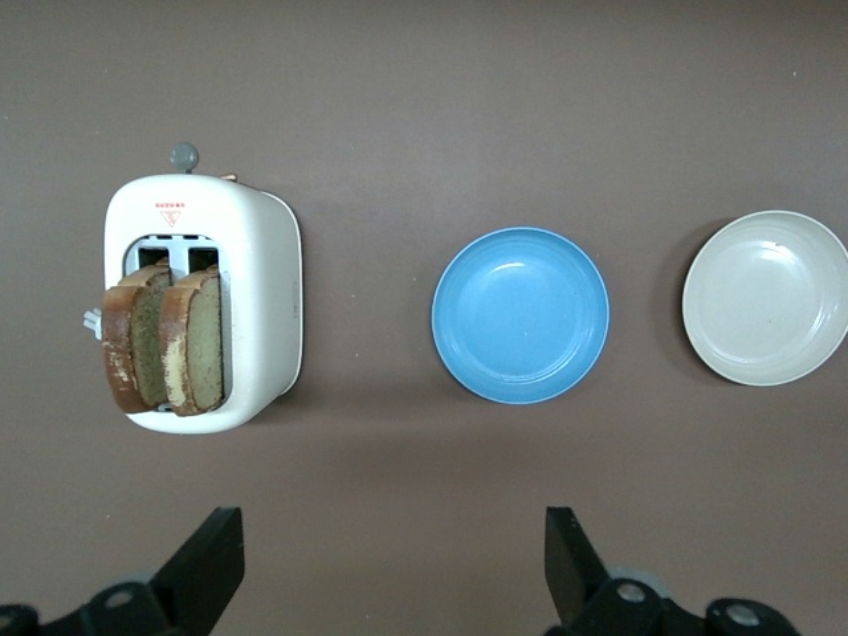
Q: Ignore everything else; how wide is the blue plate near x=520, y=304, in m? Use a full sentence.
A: From the image, the width of the blue plate near x=520, y=304 is estimated at 0.199 meters.
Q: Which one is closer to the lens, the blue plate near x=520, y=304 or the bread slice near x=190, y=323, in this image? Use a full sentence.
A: Between the bread slice near x=190, y=323 and the blue plate near x=520, y=304, the nearer to the camera turns out to be the bread slice.
